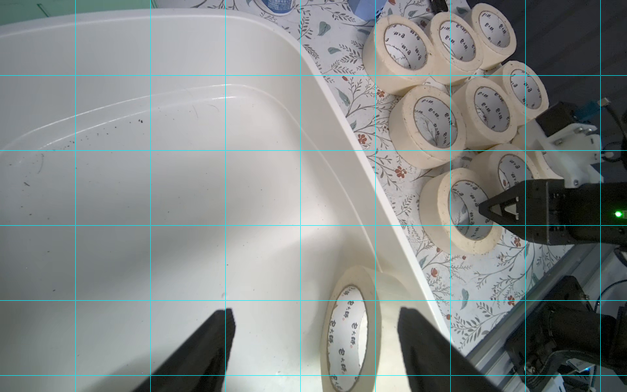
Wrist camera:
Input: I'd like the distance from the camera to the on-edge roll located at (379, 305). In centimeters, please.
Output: 16.2
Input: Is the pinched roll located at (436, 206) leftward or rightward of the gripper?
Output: right
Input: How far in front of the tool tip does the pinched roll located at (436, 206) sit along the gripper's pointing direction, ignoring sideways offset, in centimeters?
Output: 20.2
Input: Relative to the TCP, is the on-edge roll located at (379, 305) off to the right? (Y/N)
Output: Y
